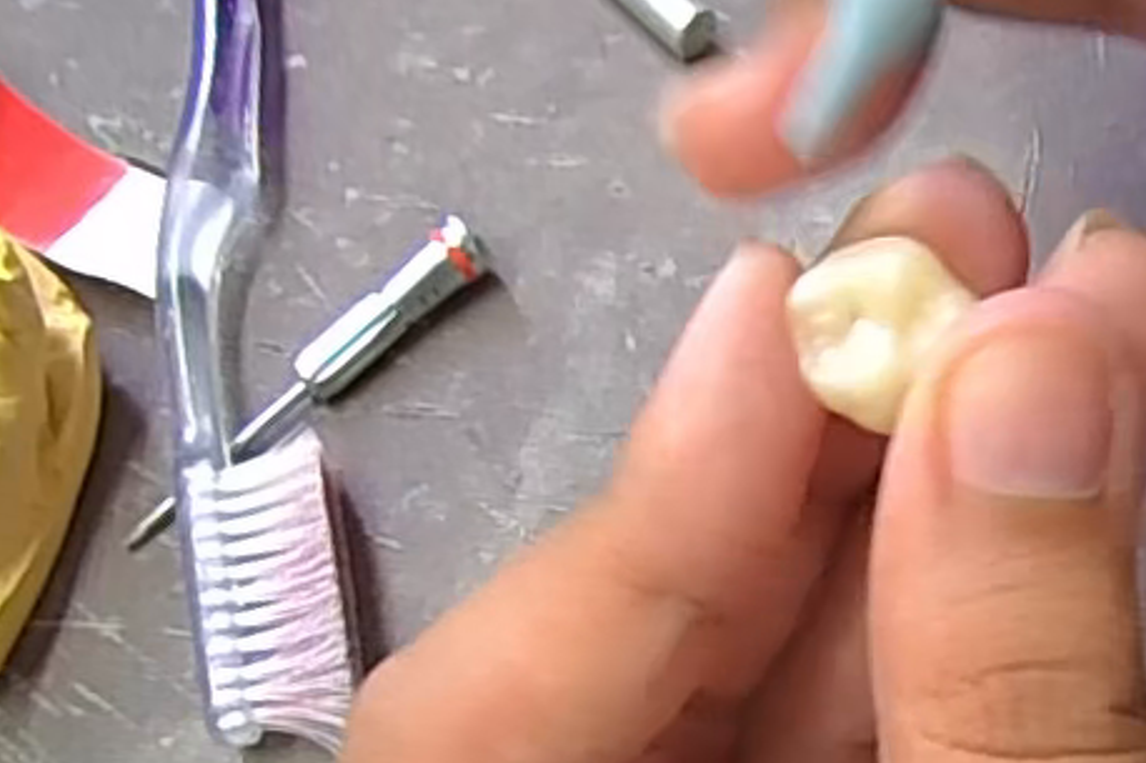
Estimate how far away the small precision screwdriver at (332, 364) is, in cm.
18.9
